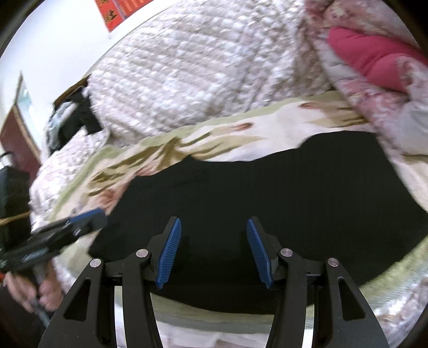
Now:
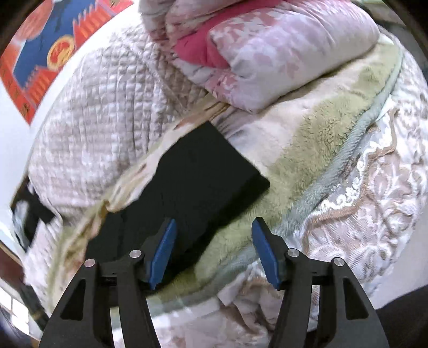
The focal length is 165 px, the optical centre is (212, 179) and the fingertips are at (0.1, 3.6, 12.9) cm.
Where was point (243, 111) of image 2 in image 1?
[387, 141]
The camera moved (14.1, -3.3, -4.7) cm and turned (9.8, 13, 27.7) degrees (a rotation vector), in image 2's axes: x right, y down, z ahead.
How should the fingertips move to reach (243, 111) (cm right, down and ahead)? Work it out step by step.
In image 1: (387, 141)
Lens distortion: too large to triangulate
Depth by eye: about 27.2 cm
Right of the camera: about 5.4 cm
Down from the camera: about -12.1 cm
From the fingertips = (right, down, depth) - fingertips = (5.4, -12.1, 27.2) - (0.1, 3.6, 12.9) = (5.3, -15.7, 14.3) cm
Between the fingers? no
